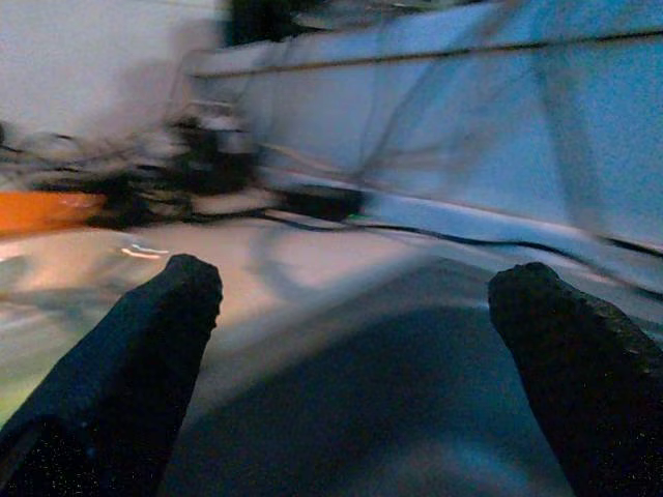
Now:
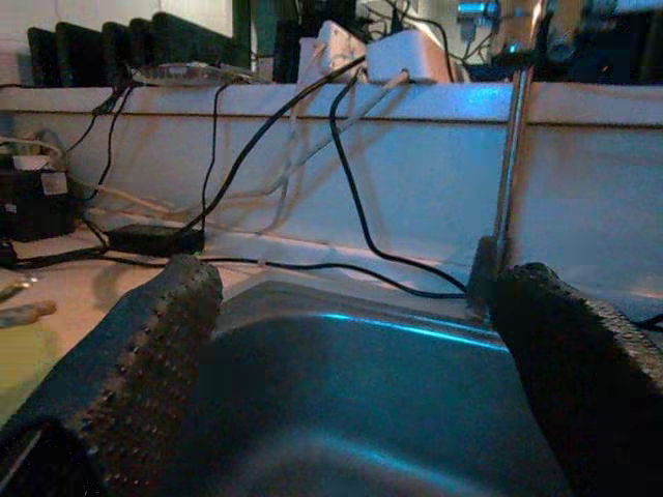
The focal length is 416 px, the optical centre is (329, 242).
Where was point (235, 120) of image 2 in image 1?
[406, 62]
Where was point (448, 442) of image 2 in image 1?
out of view
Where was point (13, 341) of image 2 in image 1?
hidden
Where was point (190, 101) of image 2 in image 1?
[353, 45]
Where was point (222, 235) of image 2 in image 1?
[382, 198]
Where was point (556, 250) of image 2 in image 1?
out of view
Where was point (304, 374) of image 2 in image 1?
[466, 375]
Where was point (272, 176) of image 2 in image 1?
[443, 128]
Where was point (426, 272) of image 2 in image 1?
[662, 264]
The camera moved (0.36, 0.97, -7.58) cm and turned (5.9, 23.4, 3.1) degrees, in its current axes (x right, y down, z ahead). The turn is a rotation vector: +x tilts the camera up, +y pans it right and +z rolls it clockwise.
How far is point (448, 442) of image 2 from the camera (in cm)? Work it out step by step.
In image 1: out of view, so can't triangulate
Estimated depth ≈ 40.2 cm
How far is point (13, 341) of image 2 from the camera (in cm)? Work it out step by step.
In image 1: hidden, so can't triangulate
Estimated depth ≈ 31.9 cm
